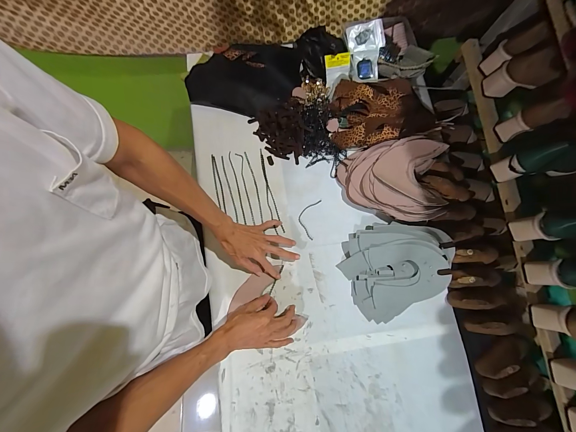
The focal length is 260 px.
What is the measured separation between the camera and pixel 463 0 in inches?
30.50

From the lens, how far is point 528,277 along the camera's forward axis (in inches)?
20.91

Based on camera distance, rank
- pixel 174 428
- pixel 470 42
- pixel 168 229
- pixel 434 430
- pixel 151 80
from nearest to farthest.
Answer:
pixel 168 229 < pixel 434 430 < pixel 470 42 < pixel 151 80 < pixel 174 428

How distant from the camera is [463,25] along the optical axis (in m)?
0.860

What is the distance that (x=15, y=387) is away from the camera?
0.180 metres

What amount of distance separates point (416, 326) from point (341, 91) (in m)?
0.630

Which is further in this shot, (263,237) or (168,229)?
(263,237)

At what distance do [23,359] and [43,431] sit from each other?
72mm

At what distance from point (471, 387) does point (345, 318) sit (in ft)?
1.050

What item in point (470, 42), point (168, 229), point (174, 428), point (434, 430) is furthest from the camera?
point (174, 428)

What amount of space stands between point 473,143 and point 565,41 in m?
0.388

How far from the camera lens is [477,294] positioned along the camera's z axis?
60.9cm

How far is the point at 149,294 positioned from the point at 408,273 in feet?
1.695

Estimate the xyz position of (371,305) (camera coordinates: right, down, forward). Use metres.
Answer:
(0.194, 0.208, 0.593)

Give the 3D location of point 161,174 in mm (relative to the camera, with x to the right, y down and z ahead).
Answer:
(-192, -63, 389)

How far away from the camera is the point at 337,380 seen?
0.586 meters

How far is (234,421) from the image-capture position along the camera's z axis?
0.558 meters

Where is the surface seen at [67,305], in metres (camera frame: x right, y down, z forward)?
(-0.194, 0.079, 0.225)

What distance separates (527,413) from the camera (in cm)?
53.9

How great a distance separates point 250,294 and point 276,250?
12.6 cm

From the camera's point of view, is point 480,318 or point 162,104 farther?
point 162,104

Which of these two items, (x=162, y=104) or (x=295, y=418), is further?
(x=162, y=104)

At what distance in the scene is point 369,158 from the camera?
0.672 m
